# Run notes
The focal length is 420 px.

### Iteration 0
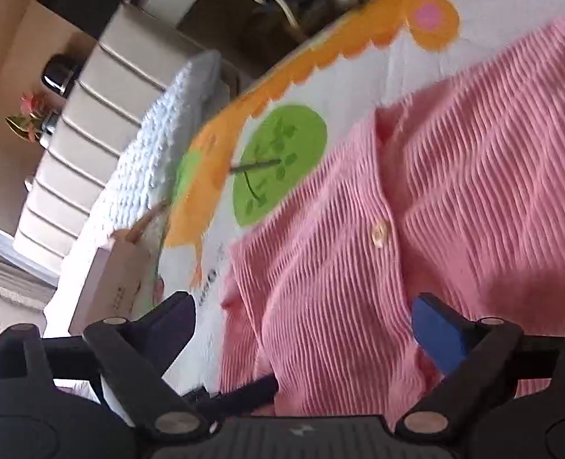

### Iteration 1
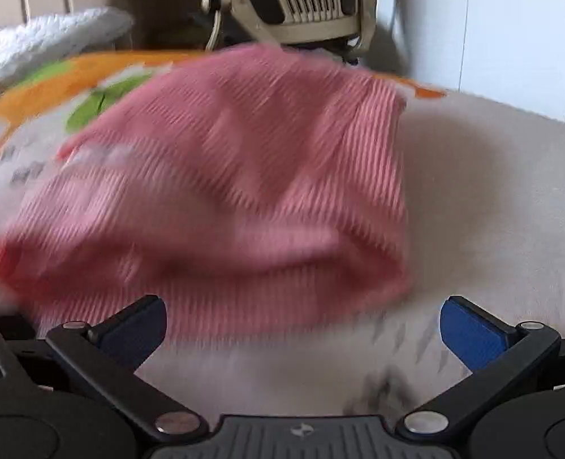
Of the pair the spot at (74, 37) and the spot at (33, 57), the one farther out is the spot at (74, 37).
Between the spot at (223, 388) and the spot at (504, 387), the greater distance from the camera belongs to the spot at (223, 388).
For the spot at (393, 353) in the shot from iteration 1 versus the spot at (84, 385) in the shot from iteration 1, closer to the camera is the spot at (84, 385) in the shot from iteration 1.
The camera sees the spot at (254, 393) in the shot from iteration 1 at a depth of 143 millimetres.
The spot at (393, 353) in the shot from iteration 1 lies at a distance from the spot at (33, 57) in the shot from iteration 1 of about 884 millimetres.
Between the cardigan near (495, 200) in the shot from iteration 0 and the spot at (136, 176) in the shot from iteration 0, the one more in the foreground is the cardigan near (495, 200) in the shot from iteration 0.
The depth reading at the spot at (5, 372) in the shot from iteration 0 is 71 millimetres.
